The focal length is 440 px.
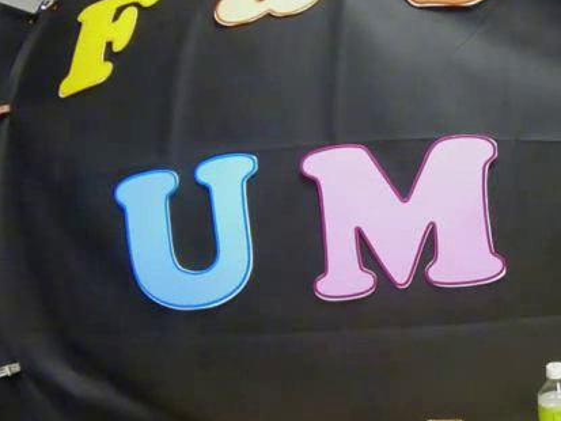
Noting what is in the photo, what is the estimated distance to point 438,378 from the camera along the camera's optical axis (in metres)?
0.795

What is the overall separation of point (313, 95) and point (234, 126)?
6.93 inches

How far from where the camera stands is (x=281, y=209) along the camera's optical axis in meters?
0.892

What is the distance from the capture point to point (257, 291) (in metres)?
0.904

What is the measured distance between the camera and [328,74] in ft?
2.895

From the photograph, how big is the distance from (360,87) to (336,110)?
0.070m

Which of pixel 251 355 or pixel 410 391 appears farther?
pixel 251 355

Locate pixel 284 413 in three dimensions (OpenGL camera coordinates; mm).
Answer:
(-29, -484, -888)

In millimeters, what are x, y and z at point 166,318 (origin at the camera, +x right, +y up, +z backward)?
(-276, -250, -970)

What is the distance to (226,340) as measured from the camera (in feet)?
3.034

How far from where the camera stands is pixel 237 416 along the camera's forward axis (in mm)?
923

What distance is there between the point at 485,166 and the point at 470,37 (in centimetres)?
32.4

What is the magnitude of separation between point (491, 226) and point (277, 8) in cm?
72.5

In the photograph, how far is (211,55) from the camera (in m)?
0.965

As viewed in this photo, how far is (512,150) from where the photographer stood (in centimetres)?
77.4

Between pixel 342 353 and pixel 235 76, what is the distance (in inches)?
27.36

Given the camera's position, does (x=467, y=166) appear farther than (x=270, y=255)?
No

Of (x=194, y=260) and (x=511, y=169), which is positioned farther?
(x=194, y=260)

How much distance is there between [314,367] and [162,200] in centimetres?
51.6

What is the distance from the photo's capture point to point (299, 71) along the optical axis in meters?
0.900

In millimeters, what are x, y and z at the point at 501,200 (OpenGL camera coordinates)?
(417, 29, -776)
